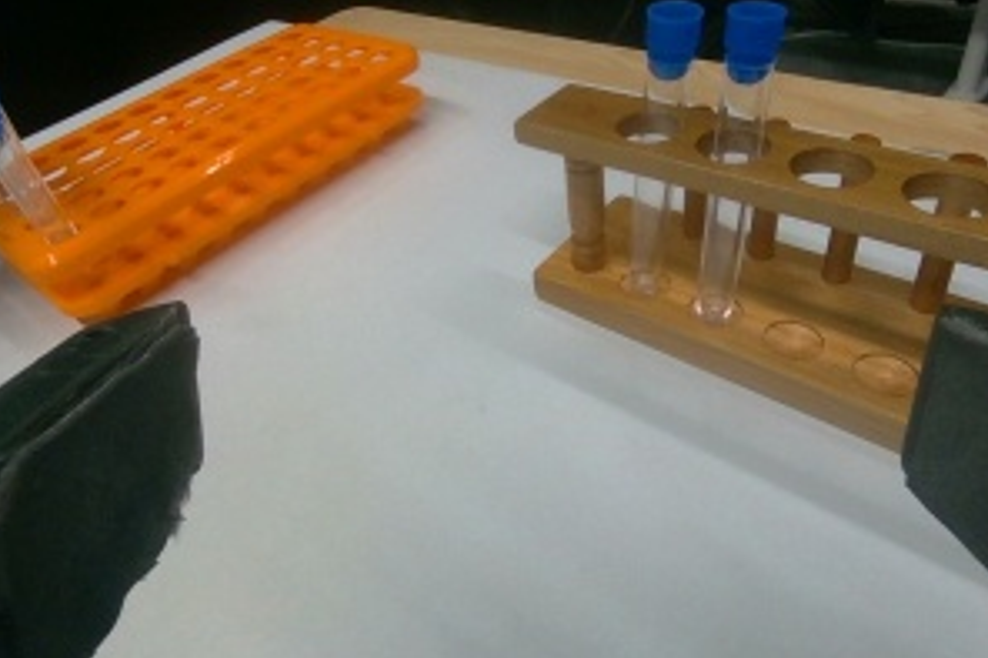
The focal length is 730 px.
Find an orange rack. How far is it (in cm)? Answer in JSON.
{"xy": [175, 175], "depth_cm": 35.7}
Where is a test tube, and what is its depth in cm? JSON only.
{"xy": [756, 25], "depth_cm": 20.0}
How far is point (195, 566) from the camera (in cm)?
24.0
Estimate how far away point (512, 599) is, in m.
0.21
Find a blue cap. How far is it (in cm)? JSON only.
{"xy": [672, 15], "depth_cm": 21.9}
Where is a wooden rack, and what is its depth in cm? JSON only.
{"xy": [822, 342], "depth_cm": 25.1}
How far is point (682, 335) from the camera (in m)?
0.27
